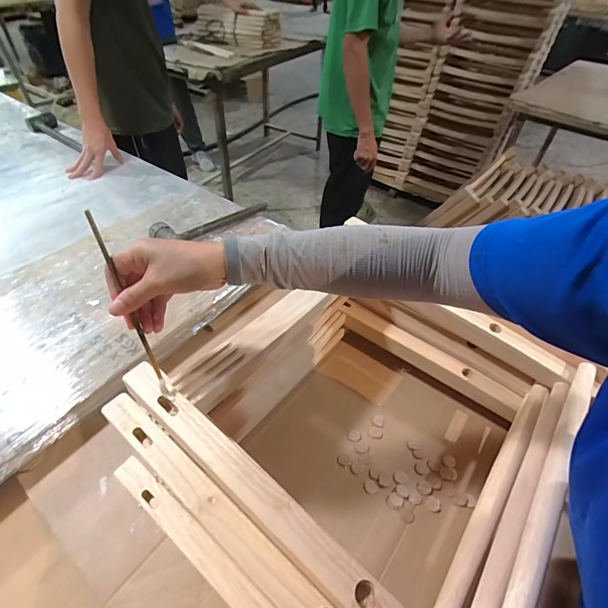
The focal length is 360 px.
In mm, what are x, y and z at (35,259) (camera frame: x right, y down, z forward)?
(-575, -95, 761)

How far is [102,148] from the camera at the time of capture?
104.0 cm

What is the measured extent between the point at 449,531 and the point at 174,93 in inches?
103.22

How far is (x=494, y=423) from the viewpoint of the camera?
0.60m

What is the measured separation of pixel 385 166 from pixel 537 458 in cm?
250.9

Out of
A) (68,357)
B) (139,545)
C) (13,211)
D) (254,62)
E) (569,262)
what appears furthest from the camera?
(254,62)

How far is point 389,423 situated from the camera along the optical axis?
0.59 metres

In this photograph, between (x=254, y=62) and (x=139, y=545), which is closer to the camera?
(x=139, y=545)

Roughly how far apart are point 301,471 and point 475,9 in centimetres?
268.5

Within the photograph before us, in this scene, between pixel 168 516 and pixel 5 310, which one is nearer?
pixel 168 516

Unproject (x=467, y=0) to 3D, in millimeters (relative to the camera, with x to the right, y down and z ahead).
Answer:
(916, -1704, 1997)

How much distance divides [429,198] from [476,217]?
3.618ft

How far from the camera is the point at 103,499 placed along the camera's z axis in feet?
1.64

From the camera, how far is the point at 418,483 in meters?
0.53

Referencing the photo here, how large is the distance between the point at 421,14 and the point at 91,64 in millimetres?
2016

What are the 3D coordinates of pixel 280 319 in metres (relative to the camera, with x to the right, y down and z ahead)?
(-0.031, 0.021, 0.481)

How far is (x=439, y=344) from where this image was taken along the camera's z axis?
612 mm

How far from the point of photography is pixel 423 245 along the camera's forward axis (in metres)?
0.33

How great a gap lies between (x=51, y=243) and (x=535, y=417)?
991mm

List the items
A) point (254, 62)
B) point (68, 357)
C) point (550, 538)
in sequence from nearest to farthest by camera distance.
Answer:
point (550, 538) < point (68, 357) < point (254, 62)

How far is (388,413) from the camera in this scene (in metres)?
0.61

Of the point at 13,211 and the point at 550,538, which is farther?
the point at 13,211

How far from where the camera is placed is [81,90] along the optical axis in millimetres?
1002
